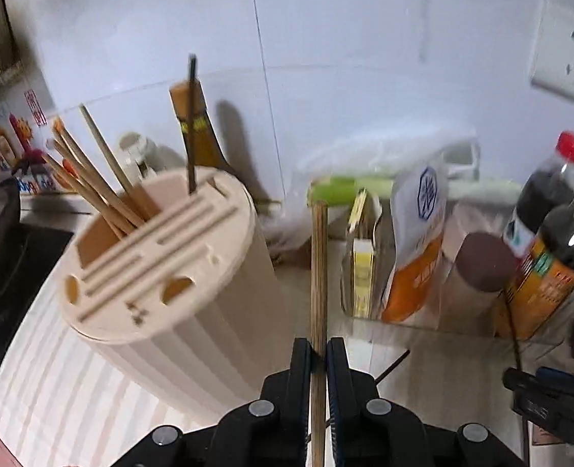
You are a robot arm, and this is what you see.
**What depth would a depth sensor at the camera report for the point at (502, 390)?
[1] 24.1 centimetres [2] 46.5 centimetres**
[1] 24.1 centimetres

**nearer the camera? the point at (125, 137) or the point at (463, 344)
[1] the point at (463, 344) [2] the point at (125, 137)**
[1] the point at (463, 344)

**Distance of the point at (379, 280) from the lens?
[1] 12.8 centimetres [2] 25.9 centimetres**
[2] 25.9 centimetres

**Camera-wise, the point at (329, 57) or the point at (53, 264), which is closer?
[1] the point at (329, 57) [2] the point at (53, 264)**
[1] the point at (329, 57)

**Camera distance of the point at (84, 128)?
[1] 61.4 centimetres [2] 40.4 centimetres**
[2] 40.4 centimetres

